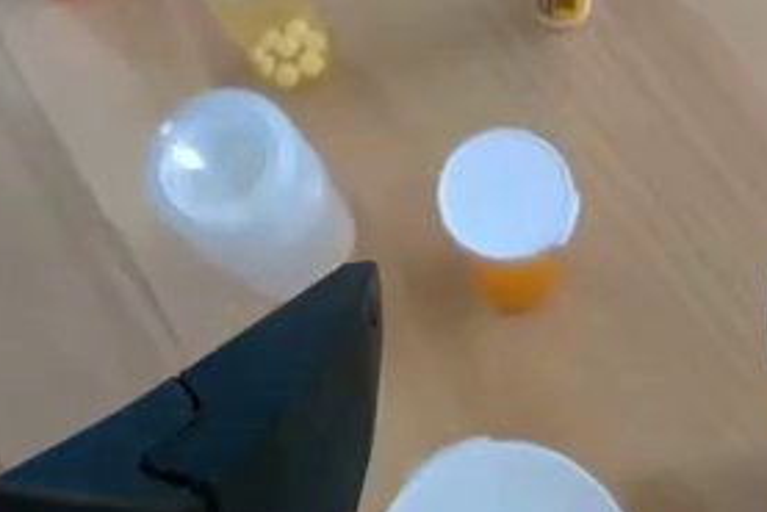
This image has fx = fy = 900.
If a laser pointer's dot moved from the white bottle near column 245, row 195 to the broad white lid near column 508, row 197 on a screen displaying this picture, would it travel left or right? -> Right.
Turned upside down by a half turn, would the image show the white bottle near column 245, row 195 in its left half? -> No.
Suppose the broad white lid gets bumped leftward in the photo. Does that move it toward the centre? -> Yes.
